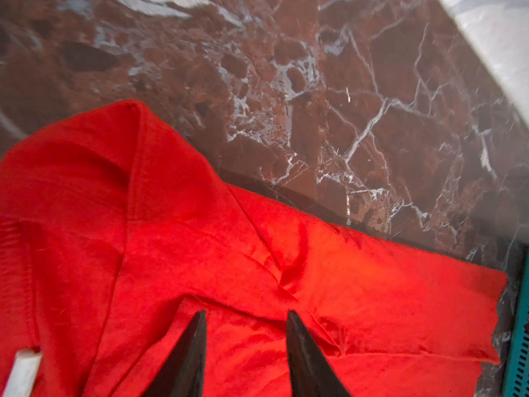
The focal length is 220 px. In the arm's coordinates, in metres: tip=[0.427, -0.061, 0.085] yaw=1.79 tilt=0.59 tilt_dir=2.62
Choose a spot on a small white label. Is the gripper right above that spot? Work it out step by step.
Small white label: at (19, 383)
Spot straight below the gripper: (204, 272)
Offset right in the picture ≈ -0.099 m
Offset up in the picture ≈ -0.044 m
Picture right, in the arm's axes = (cos(yaw), sin(yaw)) = (cos(1.79), sin(1.79)) = (-0.217, 0.976)
Picture up, in the arm's axes = (-sin(yaw), cos(yaw)) = (-0.976, -0.217)
Move = offset right × picture right + offset up × picture up = -0.099 × (-0.217, 0.976) + (-0.044) × (-0.976, -0.217) = (0.064, -0.087) m
Goal = tip + move = (0.427, -0.061) + (0.064, -0.087) = (0.491, -0.148) m
Length of the move = √(0.064² + (-0.087)²) = 0.108 m
Lined up (within 0.02 m)? 0.108 ≥ 0.02, so no
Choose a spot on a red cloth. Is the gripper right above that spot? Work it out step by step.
Red cloth: at (104, 239)
Spot straight below the gripper: (204, 272)
Offset right in the picture ≈ -0.058 m
Offset up in the picture ≈ 0.026 m
Picture right, in the arm's axes = (cos(yaw), sin(yaw)) = (cos(1.79), sin(1.79)) = (-0.217, 0.976)
Picture up, in the arm's axes = (-sin(yaw), cos(yaw)) = (-0.976, -0.217)
Move = offset right × picture right + offset up × picture up = -0.058 × (-0.217, 0.976) + 0.026 × (-0.976, -0.217) = (-0.013, -0.062) m
Goal = tip + move = (0.427, -0.061) + (-0.013, -0.062) = (0.414, -0.123) m
Length of the move = √((-0.013)² + (-0.062)²) = 0.063 m
Lined up (within 0.02 m)? 0.063 ≥ 0.02, so no
